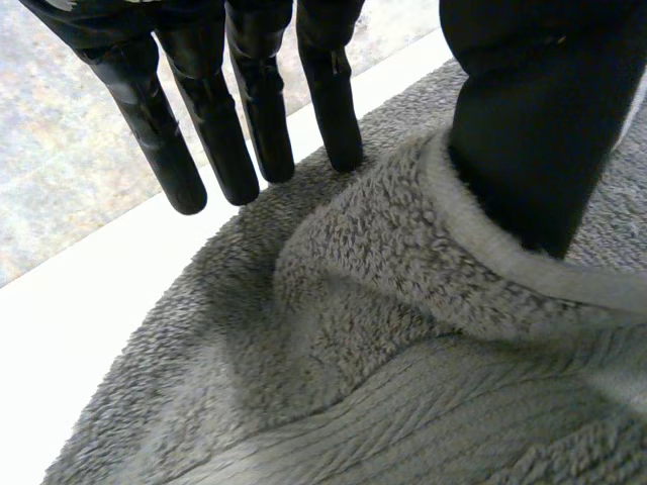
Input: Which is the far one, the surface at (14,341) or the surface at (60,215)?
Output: the surface at (60,215)
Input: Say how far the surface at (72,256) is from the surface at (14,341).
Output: 17.0 centimeters
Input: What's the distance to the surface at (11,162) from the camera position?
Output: 56.0 centimeters
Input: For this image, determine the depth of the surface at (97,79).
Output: 56.7 centimeters
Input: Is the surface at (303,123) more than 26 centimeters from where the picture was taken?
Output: yes
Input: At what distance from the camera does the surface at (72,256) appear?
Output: 59.2 centimeters
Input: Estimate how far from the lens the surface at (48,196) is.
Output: 59.0 centimeters
